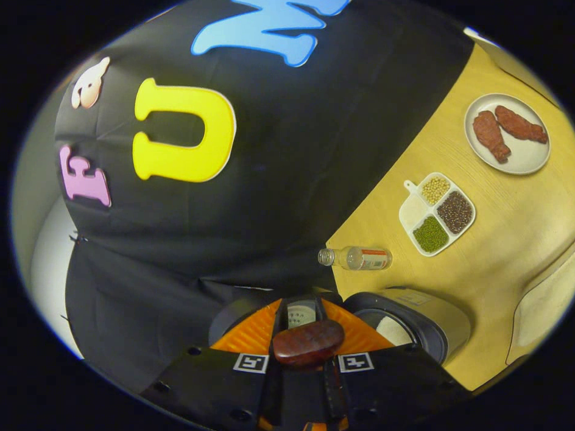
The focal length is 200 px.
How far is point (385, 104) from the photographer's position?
36.4cm

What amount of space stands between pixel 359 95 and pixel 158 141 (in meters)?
0.524

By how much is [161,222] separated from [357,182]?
68.5cm

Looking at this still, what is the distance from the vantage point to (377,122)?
40.3 cm

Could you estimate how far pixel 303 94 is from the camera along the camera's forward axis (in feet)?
1.178

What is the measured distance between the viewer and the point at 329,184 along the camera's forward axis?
1.779ft

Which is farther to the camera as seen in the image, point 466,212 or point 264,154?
point 264,154

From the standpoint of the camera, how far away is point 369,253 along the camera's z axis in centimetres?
41.4

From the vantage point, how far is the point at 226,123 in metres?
0.392

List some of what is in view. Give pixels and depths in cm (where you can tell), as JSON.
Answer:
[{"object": "plate", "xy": [510, 157]}, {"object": "small bottle", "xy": [356, 258], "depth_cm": 40.9}, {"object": "cooker", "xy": [415, 327]}, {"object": "wooden spoon", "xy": [307, 343], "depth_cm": 6.8}]

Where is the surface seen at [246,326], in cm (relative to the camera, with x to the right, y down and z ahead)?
(-2.4, 7.1, 9.3)

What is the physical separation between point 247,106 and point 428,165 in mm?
457

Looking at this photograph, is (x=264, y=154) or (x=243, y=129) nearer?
(x=243, y=129)

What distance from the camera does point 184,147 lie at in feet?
1.389

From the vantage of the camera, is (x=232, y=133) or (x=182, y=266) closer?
(x=232, y=133)

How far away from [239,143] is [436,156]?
0.483 meters

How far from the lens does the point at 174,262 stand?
754 mm

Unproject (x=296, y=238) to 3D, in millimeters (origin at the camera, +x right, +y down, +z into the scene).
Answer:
(32, 94, 700)
